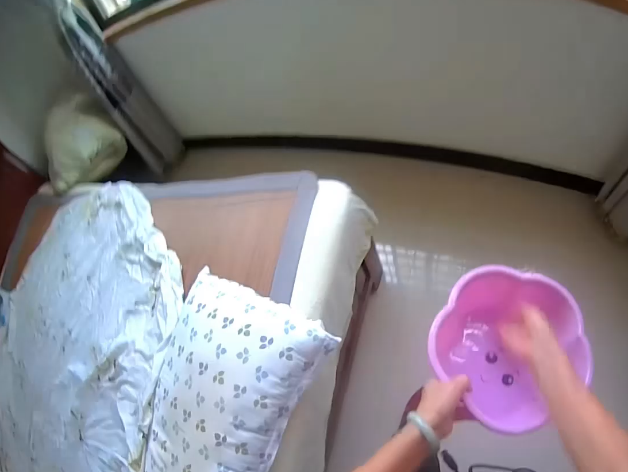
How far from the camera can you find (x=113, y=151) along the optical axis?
1.767m

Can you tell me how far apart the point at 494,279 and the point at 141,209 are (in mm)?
1191

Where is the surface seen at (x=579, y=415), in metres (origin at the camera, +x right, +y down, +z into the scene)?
(0.294, 0.203, 0.278)

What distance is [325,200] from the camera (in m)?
0.938

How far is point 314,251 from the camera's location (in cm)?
87.5

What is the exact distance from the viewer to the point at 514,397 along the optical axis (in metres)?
0.468

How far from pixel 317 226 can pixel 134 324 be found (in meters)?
0.638

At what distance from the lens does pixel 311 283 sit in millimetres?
839

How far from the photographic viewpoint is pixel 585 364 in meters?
0.389

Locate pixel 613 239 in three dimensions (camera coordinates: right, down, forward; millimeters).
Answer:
(1292, -33, 1139)

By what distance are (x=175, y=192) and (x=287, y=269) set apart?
23.54 inches

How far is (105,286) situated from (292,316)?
842 mm

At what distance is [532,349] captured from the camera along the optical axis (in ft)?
1.288

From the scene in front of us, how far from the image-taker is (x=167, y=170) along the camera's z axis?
193.8 centimetres

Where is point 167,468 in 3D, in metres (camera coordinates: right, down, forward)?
(-0.363, 0.475, 0.611)

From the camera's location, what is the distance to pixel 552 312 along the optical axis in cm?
45.8
